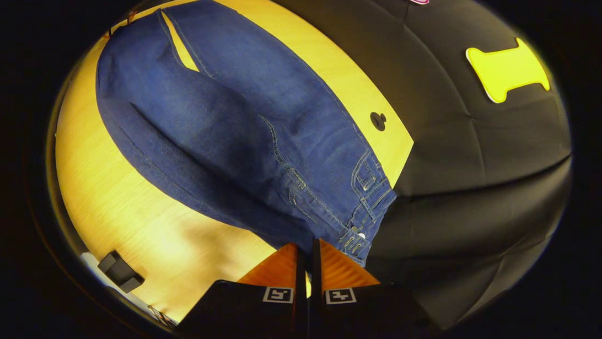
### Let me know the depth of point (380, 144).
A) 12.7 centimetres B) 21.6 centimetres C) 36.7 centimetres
C

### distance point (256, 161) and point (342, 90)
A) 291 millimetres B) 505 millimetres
A

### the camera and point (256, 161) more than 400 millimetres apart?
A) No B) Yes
A

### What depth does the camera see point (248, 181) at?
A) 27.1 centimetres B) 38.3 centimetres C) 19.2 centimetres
C

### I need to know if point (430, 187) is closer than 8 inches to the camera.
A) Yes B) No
B

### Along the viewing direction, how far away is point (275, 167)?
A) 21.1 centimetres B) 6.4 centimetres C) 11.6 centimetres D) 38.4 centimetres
A

